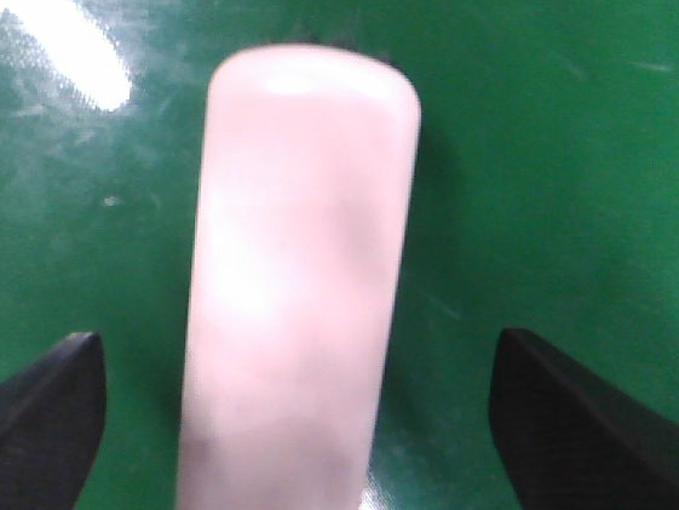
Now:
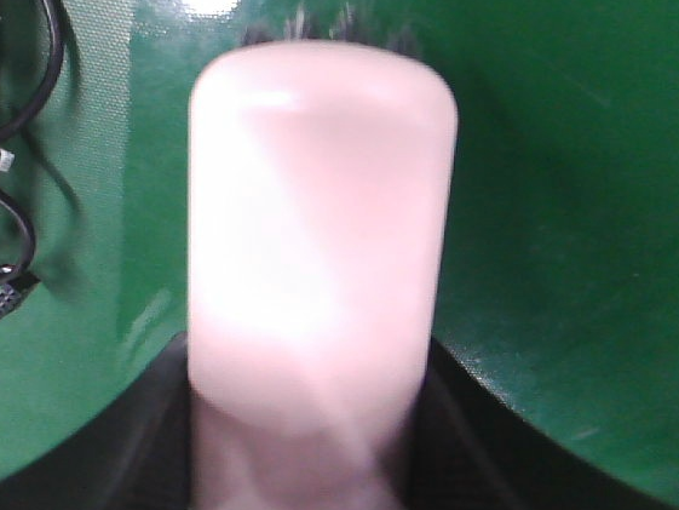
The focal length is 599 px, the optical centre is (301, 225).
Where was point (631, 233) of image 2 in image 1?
[480, 429]
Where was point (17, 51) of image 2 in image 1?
out of view
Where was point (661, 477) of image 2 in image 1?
out of view
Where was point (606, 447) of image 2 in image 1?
out of view
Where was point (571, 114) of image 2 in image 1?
[420, 321]
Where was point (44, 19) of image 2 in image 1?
out of view
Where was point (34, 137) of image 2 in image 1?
out of view
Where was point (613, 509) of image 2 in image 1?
on the gripper
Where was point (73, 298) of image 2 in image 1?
out of view
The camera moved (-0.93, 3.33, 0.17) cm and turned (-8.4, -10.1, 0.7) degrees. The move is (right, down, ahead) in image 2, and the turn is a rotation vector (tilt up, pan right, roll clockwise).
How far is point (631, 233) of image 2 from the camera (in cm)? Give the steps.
In image 1: (480, 429)
Lens distortion: small
Without the rotation = (480, 429) rotated by (8.4, 10.1, -0.7) degrees = (595, 343)
Shift in y = 343 - 233 = 110 px
Pixels from centre = 343 - 225 = 118 px
Depth = (focal length × move down - pixels from centre × move ahead) / shift = (599 × 3.33 - 118 × 0.17) / 110 = (1994.67 - 20.06) / 110 = 1974.61 / 110 = 18.0 cm
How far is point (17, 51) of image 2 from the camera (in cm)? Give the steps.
In image 1: out of view, so can't triangulate
Estimated depth ≈ 18.1 cm
